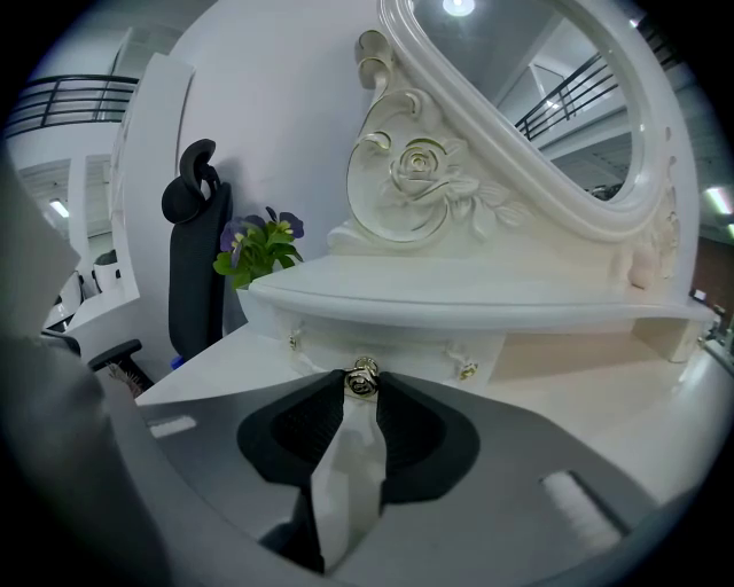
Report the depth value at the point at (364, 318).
0.084 meters
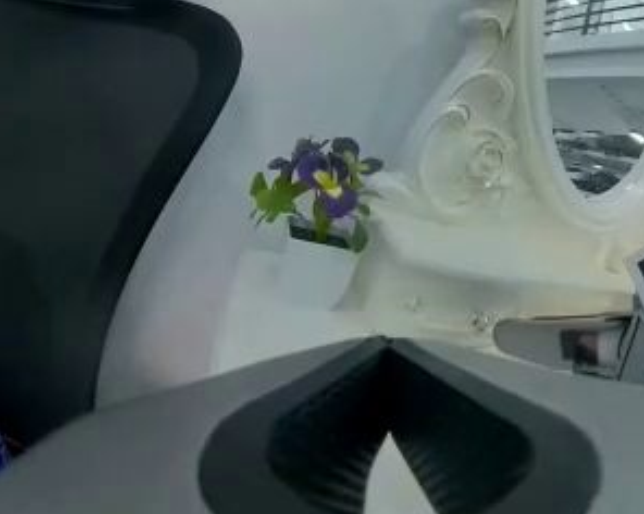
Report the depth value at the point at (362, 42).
0.360 meters
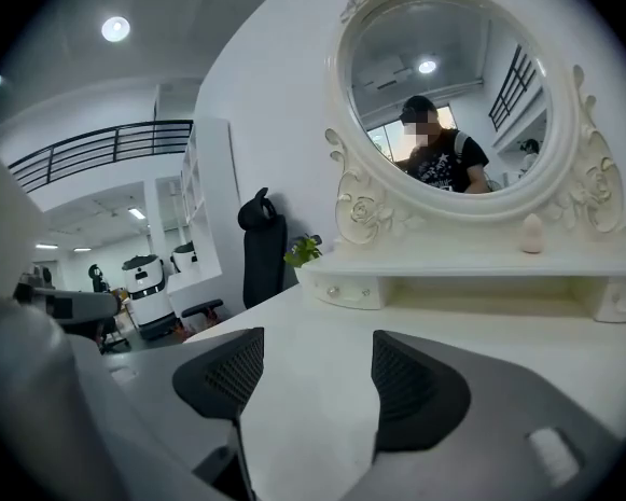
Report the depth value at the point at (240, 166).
0.971 meters
